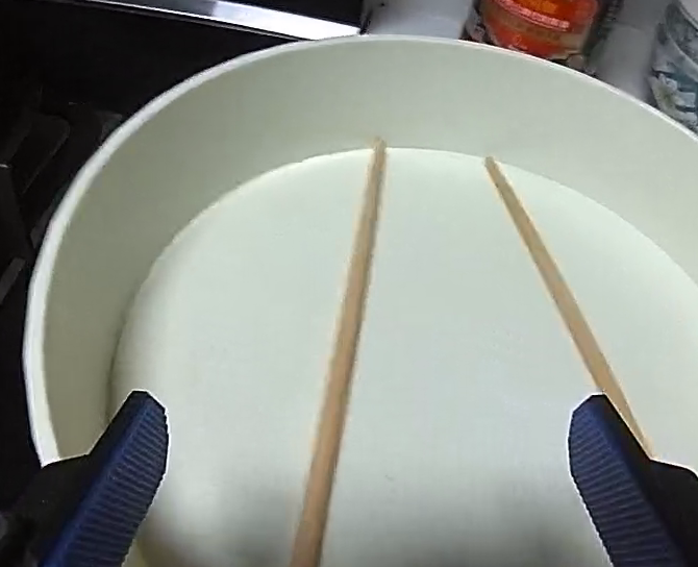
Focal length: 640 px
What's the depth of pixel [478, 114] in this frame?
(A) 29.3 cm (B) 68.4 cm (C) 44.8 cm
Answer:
(A) 29.3 cm
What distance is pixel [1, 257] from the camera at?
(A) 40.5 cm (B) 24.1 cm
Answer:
(B) 24.1 cm
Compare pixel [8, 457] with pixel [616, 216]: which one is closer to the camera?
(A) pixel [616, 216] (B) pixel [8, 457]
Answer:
(B) pixel [8, 457]
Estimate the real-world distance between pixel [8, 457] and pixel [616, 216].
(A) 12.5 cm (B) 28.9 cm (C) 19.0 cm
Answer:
(B) 28.9 cm
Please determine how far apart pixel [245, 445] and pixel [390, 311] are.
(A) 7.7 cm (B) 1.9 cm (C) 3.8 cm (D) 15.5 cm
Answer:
(A) 7.7 cm
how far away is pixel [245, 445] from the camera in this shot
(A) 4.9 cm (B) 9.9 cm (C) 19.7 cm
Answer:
(C) 19.7 cm
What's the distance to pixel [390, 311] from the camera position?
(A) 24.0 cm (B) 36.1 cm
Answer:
(A) 24.0 cm
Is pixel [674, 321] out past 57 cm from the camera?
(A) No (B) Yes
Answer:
(A) No
